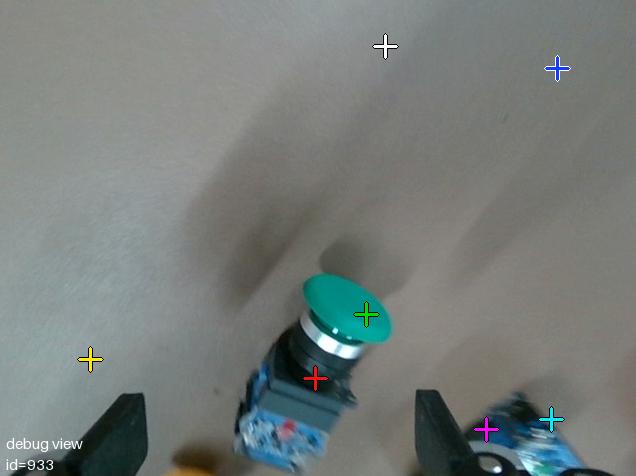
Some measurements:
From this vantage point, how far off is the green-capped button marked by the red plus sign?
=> About 7.2 inches from the camera.
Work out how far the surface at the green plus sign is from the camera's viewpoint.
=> I'd estimate 6.8 inches.
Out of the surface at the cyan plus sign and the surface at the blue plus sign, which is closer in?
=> The surface at the blue plus sign is nearer.
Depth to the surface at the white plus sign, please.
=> Looks like 6.7 inches.
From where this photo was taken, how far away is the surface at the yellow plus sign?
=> Maybe 7.8 inches.
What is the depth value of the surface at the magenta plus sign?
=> The depth is 8.6 inches.
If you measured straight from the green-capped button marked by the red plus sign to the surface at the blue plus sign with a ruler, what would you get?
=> I'd say 6.1 inches.
